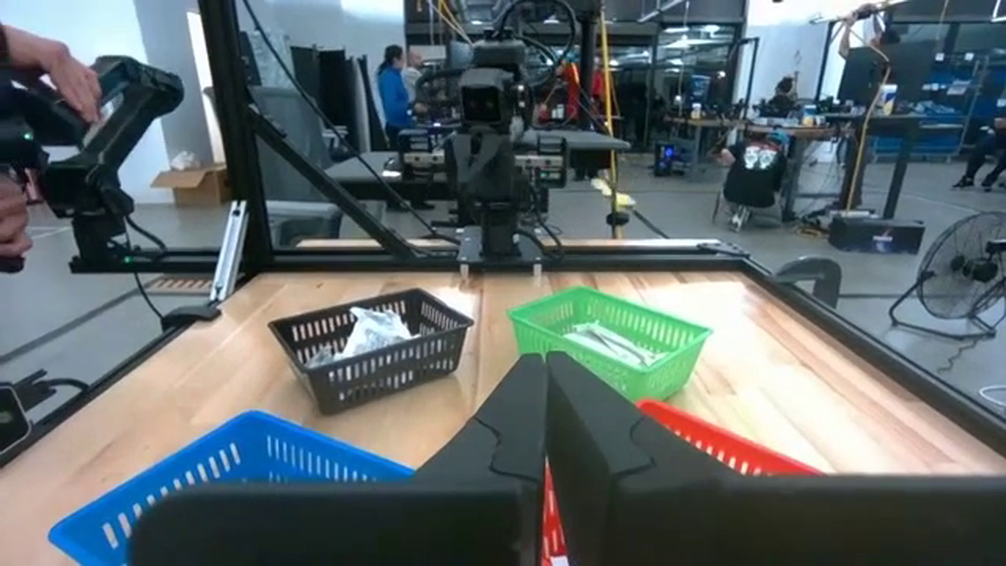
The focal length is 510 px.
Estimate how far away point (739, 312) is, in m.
0.632
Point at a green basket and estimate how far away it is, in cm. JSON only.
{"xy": [574, 312], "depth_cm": 54.1}
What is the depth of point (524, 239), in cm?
81.4
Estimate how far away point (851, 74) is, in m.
3.409
